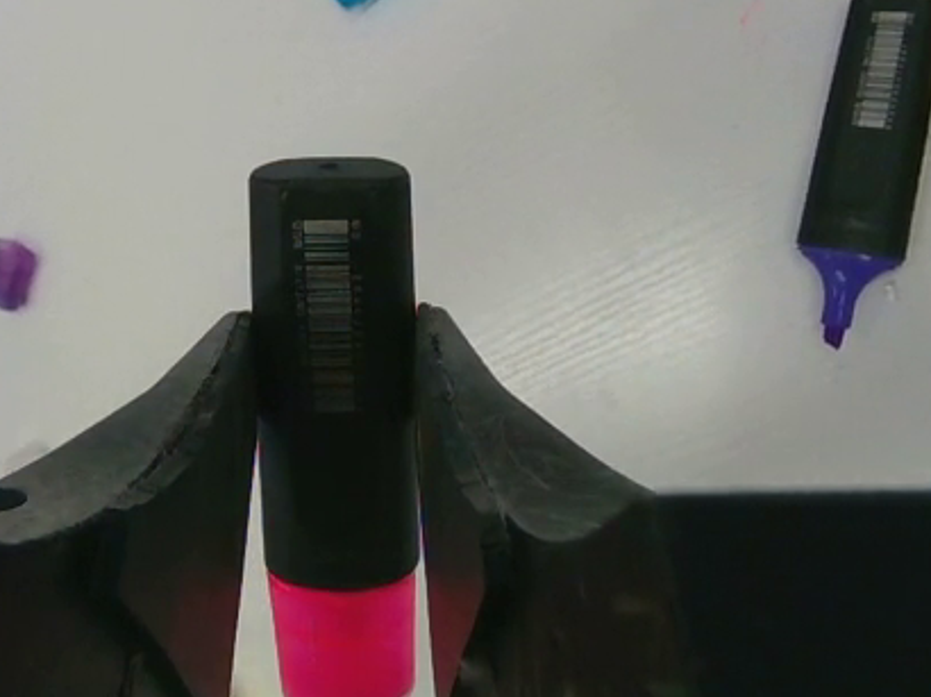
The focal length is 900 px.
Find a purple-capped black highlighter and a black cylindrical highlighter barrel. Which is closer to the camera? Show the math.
Purple-capped black highlighter: pixel (882, 87), depth ≈ 24.3 cm
Black cylindrical highlighter barrel: pixel (332, 278), depth ≈ 13.3 cm
Comparison: 13.3 < 24.3
Closer: black cylindrical highlighter barrel
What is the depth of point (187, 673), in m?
0.078
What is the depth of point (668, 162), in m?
0.286
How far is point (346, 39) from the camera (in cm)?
35.7
